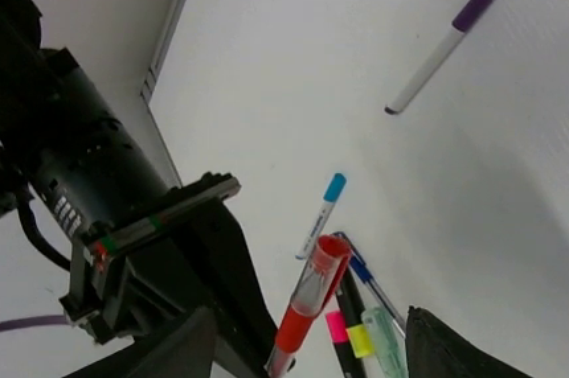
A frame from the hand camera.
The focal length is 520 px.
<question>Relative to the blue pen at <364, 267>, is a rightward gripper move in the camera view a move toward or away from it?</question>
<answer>toward</answer>
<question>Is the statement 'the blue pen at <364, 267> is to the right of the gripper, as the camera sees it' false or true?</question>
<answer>true</answer>
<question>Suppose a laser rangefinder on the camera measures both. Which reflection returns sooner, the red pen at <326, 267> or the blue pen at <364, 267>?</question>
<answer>the red pen</answer>
